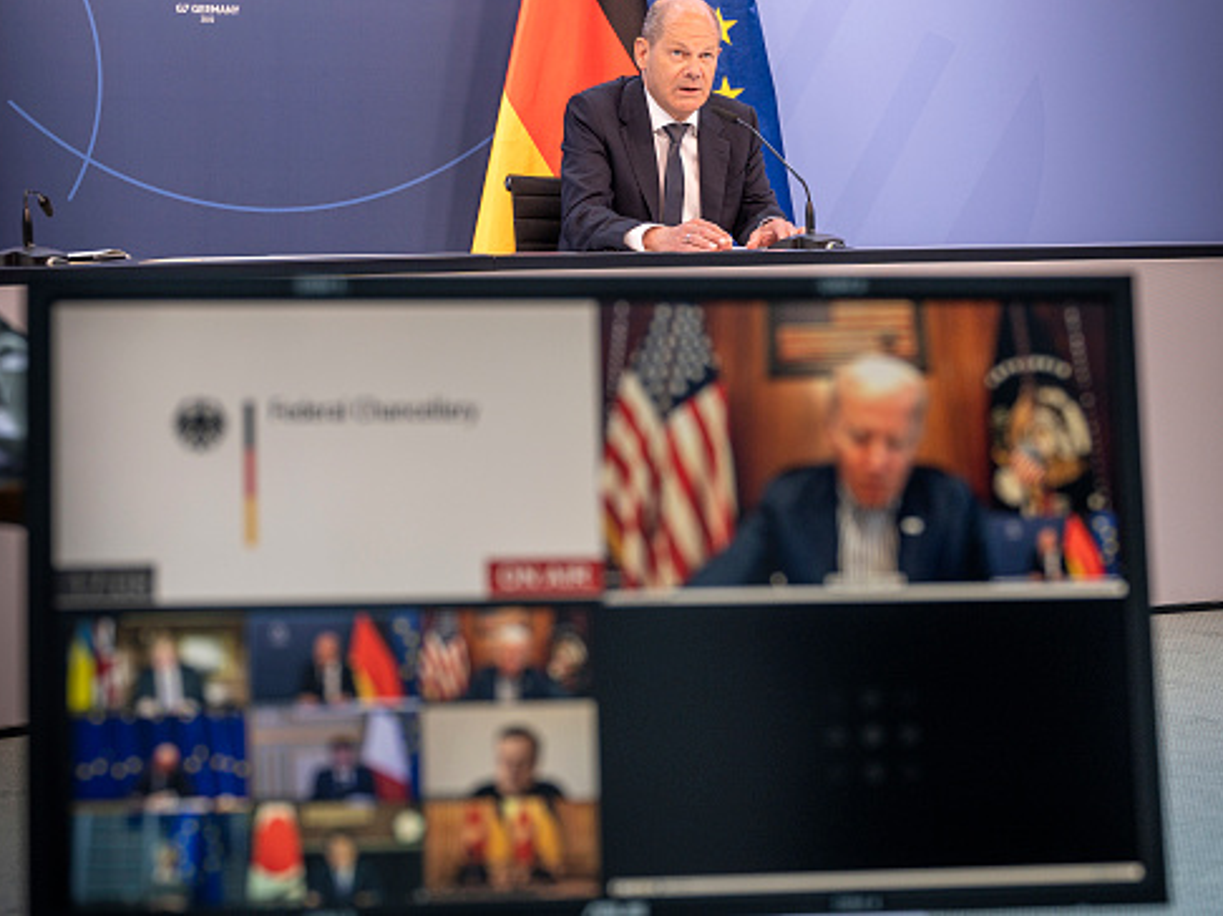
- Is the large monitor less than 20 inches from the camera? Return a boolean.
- False
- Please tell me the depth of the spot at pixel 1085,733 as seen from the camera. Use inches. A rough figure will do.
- The depth is 46 inches.
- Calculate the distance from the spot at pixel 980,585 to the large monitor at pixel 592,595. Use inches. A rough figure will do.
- Best guess: 7 inches.
